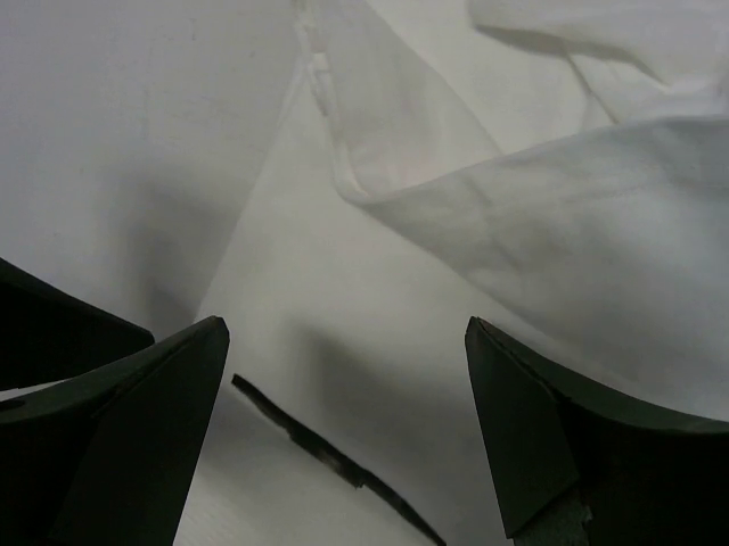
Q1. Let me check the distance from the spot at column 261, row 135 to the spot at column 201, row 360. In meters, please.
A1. 0.128 metres

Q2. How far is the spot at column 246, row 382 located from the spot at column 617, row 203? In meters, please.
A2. 0.182 metres

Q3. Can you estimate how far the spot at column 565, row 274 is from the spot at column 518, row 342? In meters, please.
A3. 0.054 metres

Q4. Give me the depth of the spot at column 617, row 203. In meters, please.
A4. 0.151 metres

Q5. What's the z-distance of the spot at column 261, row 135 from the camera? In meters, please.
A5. 0.215 metres

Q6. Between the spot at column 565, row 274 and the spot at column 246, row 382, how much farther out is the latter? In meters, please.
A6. 0.067 metres

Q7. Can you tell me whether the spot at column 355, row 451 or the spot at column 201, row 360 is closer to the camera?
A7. the spot at column 201, row 360

